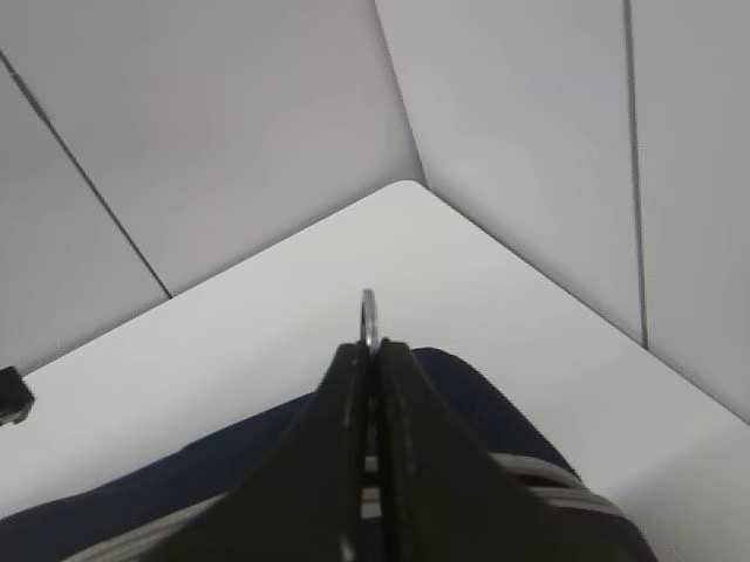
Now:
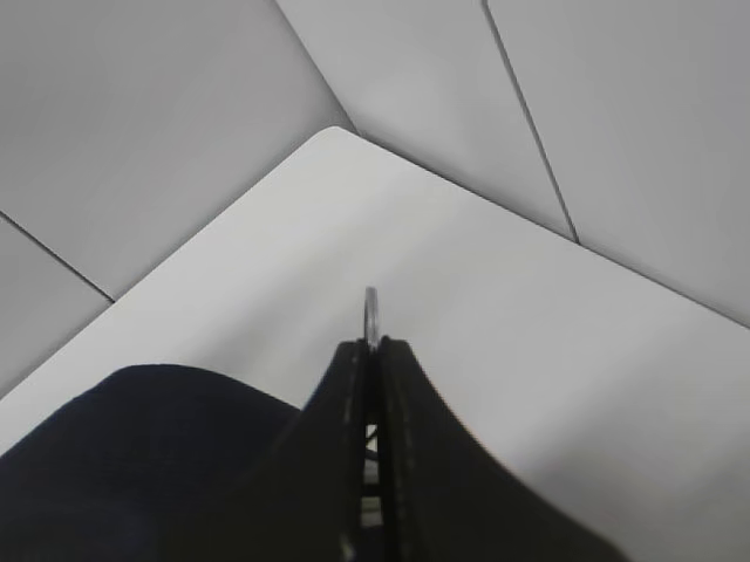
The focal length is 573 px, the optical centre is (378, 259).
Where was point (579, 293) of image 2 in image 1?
[643, 394]
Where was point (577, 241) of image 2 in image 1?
[644, 346]
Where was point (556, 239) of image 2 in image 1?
[622, 338]
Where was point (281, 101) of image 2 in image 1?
[368, 146]
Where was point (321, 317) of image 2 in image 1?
hidden
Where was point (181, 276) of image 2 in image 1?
[242, 287]
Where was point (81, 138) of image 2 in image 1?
[187, 143]
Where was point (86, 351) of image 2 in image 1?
[139, 337]
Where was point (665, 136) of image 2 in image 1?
out of view
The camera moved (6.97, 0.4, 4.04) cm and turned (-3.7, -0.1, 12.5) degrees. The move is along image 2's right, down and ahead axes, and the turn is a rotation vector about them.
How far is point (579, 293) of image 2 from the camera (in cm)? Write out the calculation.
Match in image 1: (643, 394)
Lens distortion: small
With the camera's turn undone = (643, 394) rotated by (3.7, 0.1, -12.5) degrees = (660, 296)
Shift in x = 660 − 579 = 81 px
Pixels from centre = 660 − 378 = 282 px
Depth = (focal length × move right − pixels from centre × move ahead) ÷ shift = (573 × 6.97 − 282 × 4.04) ÷ 81 = (3993.81 − 1139.28) ÷ 81 = 2854.53 ÷ 81 = 35.2 cm
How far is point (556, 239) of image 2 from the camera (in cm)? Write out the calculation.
Match in image 1: (622, 338)
Lens distortion: small
With the camera's turn undone = (622, 338) rotated by (3.7, 0.1, -12.5) degrees = (630, 246)
Shift in x = 630 − 556 = 74 px
Pixels from centre = 630 − 378 = 252 px
Depth = (focal length × move right − pixels from centre × move ahead) ÷ shift = (573 × 6.97 − 252 × 4.04) ÷ 74 = (3993.81 − 1018.08) ÷ 74 = 2975.73 ÷ 74 = 40.2 cm
